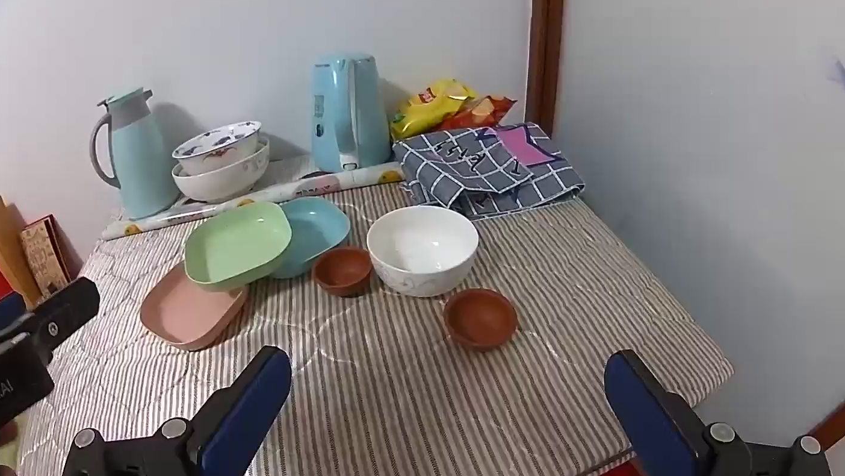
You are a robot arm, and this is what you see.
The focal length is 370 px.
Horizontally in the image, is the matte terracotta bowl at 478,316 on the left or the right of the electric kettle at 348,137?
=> right
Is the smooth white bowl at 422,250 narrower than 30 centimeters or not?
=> yes
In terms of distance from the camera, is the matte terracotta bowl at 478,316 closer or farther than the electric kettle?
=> closer
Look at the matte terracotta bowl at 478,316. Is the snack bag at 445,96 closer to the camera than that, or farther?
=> farther
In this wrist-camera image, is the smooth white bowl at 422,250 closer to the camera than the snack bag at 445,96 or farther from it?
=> closer
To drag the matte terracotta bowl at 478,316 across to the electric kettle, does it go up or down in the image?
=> up
